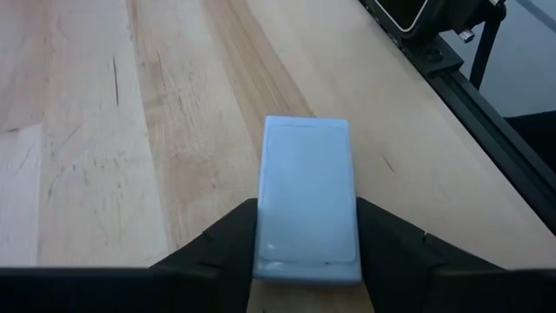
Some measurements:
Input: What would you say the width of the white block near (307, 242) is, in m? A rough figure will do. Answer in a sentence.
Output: The width across the white block near (307, 242) works out to 0.03 m.
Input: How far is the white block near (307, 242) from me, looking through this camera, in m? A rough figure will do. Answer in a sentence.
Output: From where the picture was taken, the white block near (307, 242) is about 0.09 m away.
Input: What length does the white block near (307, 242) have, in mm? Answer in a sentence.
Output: The true length of the white block near (307, 242), not its pixel size, is 61 mm.
